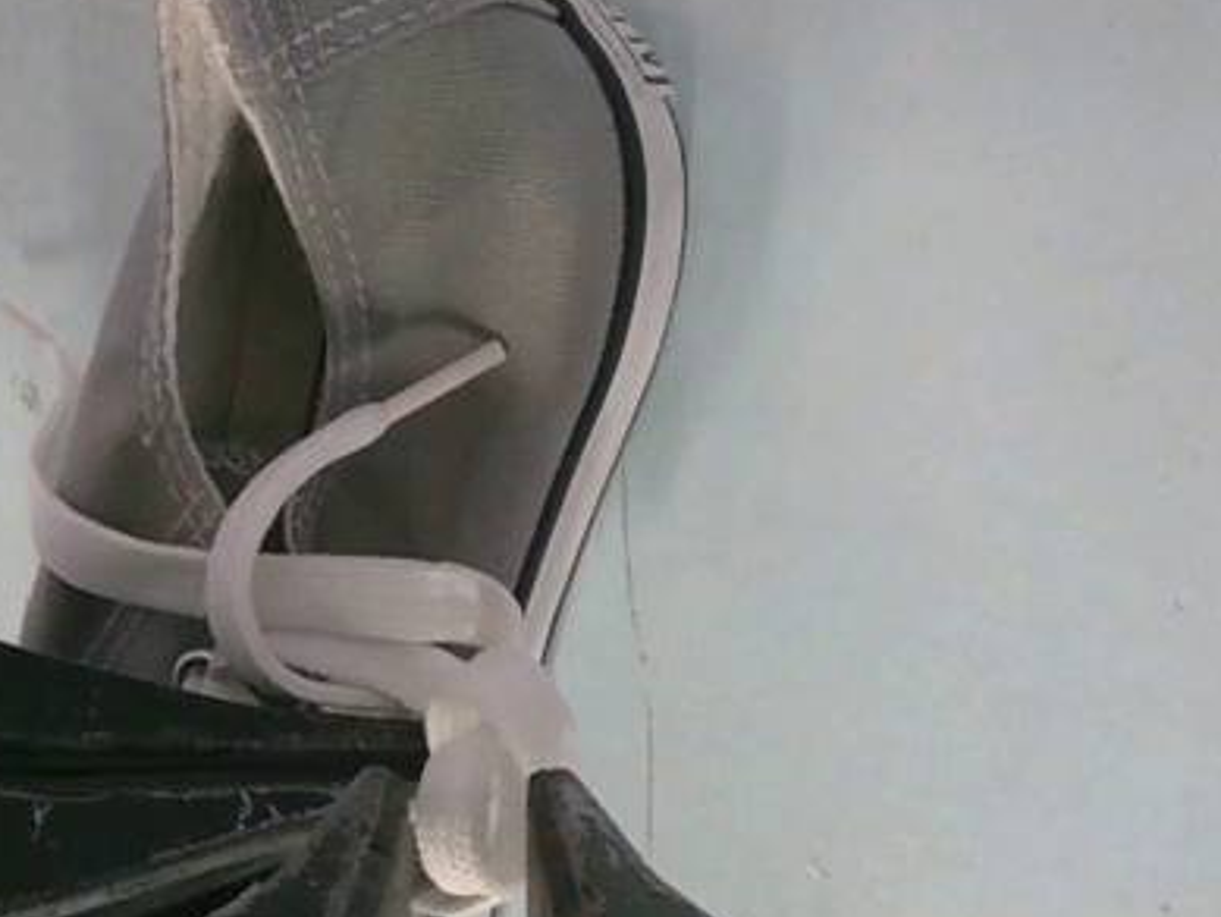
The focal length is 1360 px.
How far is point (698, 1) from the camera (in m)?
0.19
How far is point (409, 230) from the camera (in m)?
0.16
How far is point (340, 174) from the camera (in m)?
0.15
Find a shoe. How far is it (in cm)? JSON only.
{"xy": [349, 409], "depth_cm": 18.1}
